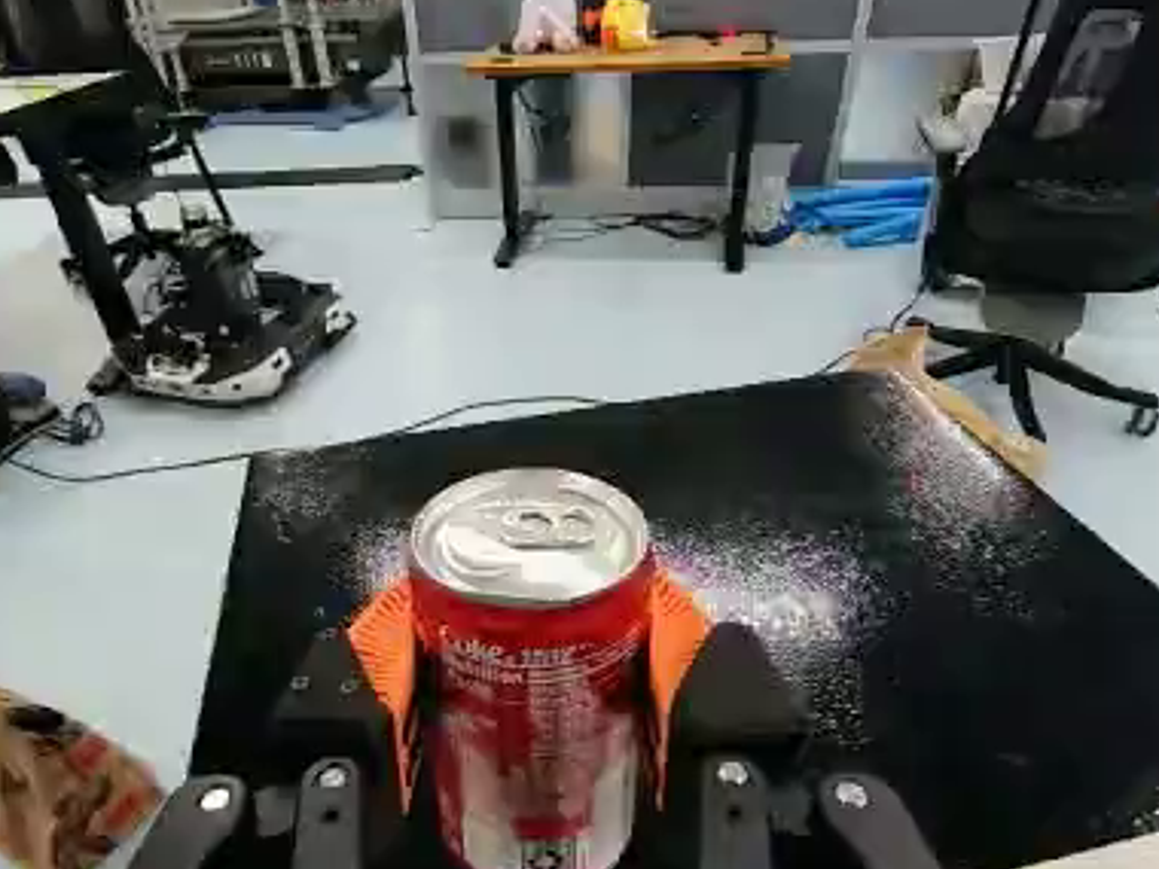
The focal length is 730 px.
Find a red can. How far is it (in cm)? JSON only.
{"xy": [529, 559], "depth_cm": 16.6}
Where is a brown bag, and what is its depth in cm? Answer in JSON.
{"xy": [59, 788], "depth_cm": 96.2}
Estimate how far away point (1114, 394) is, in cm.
179.8
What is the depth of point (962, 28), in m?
2.656
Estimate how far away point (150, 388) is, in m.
2.057
